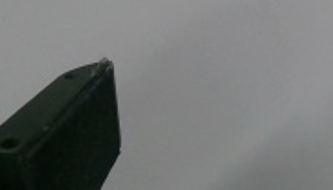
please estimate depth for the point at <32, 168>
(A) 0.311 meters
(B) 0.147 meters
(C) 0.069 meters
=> (C)
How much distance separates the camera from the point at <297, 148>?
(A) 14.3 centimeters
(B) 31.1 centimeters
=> (A)
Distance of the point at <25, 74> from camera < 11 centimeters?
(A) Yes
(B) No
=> (B)
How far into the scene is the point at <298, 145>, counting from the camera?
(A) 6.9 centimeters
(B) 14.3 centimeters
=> (B)
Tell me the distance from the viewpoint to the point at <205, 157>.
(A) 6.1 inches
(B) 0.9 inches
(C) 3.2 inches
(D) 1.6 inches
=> (A)
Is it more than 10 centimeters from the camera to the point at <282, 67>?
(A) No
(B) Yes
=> (B)
